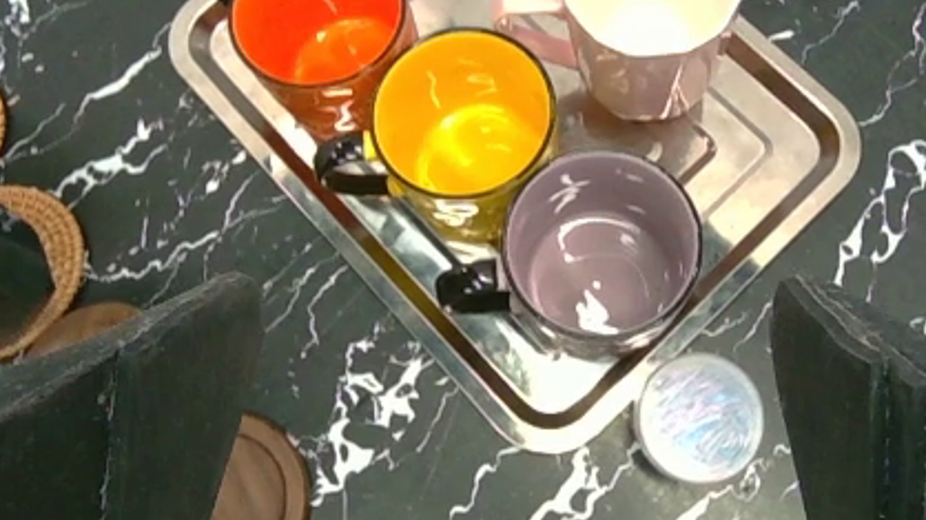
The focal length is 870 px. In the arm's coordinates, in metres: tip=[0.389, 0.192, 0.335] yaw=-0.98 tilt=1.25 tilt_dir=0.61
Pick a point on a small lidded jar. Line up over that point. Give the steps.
Small lidded jar: pixel (705, 417)
Where the gripper would land: (563, 446)
Gap right in the image: about 0.066 m
Gap up in the image: about 0.009 m
Image right, in the arm's axes = (cos(yaw), sin(yaw)) = (cos(-0.98), sin(-0.98)) = (0.557, -0.830)
Image up, in the arm's axes = (-sin(yaw), cos(yaw)) = (0.830, 0.557)
Move = gap right * image right + gap up * image up = 0.066 * (0.557, -0.830) + 0.009 * (0.830, 0.557) = (0.044, -0.050) m
Target = tip + move = (0.389, 0.192) + (0.044, -0.050) = (0.433, 0.142) m
Distance to move = sqrt(0.044^2 + (-0.050)^2) = 0.067 m
Lined up before moving (within 0.02 m)? 0.067 >= 0.02, so no
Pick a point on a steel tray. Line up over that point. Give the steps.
Steel tray: pixel (794, 129)
Where the gripper would land: (563, 446)
Gap right in the image: about 0.133 m
Gap up in the image: about 0.172 m
Image right, in the arm's axes = (cos(yaw), sin(yaw)) = (cos(-0.98), sin(-0.98)) = (0.557, -0.830)
Image up, in the arm's axes = (-sin(yaw), cos(yaw)) = (0.830, 0.557)
Move = gap right * image right + gap up * image up = 0.133 * (0.557, -0.830) + 0.172 * (0.830, 0.557) = (0.217, -0.015) m
Target = tip + move = (0.389, 0.192) + (0.217, -0.015) = (0.606, 0.177) m
Distance to move = sqrt(0.217^2 + (-0.015)^2) = 0.218 m
Lined up before moving (within 0.02 m)? 0.218 >= 0.02, so no
